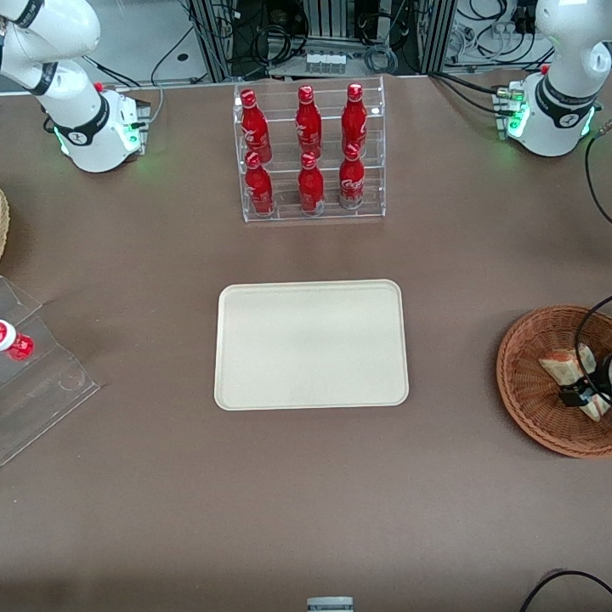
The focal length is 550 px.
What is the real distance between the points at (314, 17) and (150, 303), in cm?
153.3
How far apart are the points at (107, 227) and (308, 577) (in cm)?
85.3
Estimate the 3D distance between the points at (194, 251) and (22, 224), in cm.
41.5
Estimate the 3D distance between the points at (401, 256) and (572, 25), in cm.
51.9
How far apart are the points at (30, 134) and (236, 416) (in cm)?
89.0
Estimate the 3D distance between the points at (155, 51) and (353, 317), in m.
1.840
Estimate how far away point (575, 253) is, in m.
1.165
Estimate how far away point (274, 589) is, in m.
0.955
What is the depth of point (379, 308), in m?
1.140
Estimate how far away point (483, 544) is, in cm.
96.8
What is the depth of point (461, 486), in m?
1.004
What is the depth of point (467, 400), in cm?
106.4
